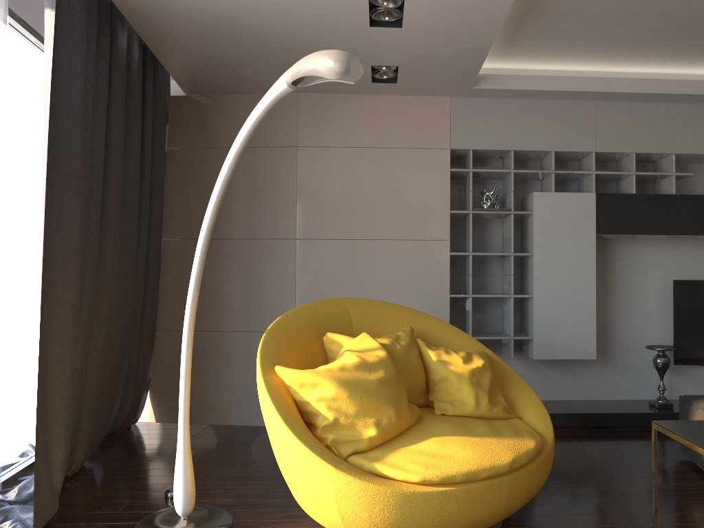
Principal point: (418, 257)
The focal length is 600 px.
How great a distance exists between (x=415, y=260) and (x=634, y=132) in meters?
1.98

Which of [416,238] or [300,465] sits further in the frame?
[416,238]

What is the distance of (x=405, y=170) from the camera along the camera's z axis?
4588 mm

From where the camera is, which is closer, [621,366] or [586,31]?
[586,31]

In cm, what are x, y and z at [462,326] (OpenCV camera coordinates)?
(36, 56, 494)

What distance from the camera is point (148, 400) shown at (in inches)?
181

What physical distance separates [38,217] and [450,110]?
2844 mm

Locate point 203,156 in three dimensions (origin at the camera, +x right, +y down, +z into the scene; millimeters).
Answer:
(-1637, -775, 4614)

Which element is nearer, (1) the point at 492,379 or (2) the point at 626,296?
(1) the point at 492,379

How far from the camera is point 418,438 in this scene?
2.54m

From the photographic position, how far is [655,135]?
15.5 feet

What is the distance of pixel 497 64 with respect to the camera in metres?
4.47

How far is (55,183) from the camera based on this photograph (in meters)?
2.83

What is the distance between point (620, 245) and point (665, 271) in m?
0.44

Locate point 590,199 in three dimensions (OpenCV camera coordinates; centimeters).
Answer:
(133, -45, 467)

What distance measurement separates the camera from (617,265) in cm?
506

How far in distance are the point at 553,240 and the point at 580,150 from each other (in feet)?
2.40

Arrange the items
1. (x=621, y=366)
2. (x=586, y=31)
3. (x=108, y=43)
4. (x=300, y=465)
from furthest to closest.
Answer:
(x=621, y=366), (x=586, y=31), (x=108, y=43), (x=300, y=465)

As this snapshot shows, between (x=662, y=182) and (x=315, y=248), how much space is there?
283cm

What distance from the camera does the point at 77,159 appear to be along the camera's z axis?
291cm

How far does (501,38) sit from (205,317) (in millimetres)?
2929

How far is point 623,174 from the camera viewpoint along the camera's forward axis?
15.4 ft

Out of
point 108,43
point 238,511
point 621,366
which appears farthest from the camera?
point 621,366
